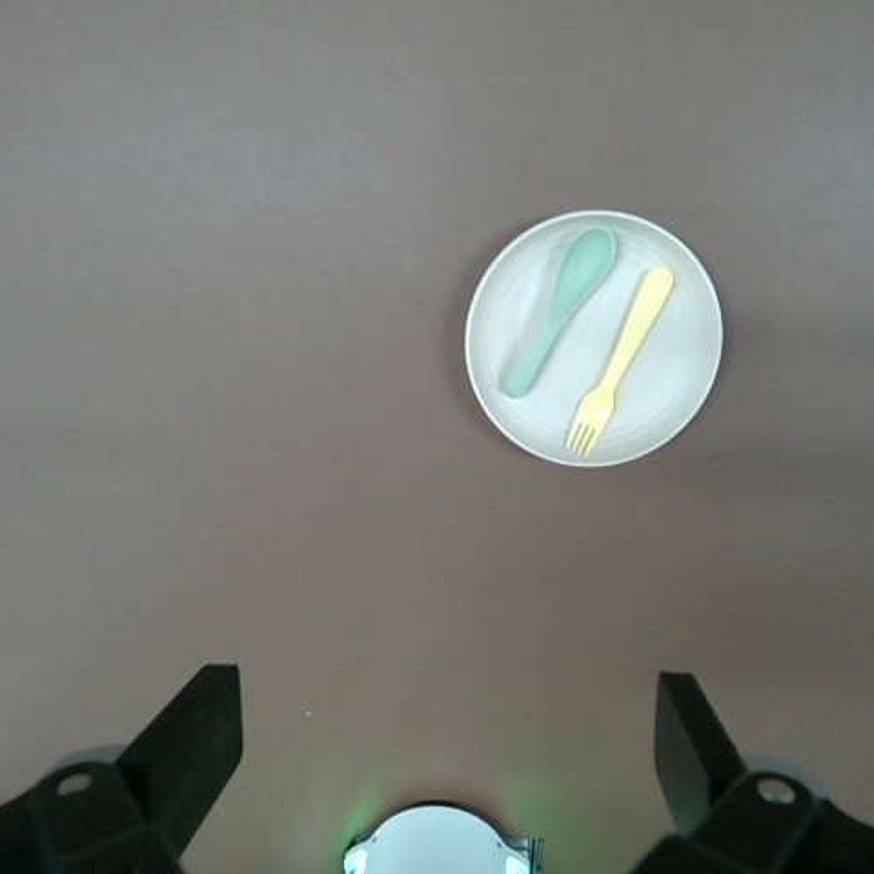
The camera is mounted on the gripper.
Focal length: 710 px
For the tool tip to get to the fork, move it 9.2 centimeters right, 5.4 centimeters up and 42.0 centimeters forward.
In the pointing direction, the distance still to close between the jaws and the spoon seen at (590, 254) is 38.8 centimeters.
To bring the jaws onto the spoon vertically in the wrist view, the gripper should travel 17.4 centimeters up.
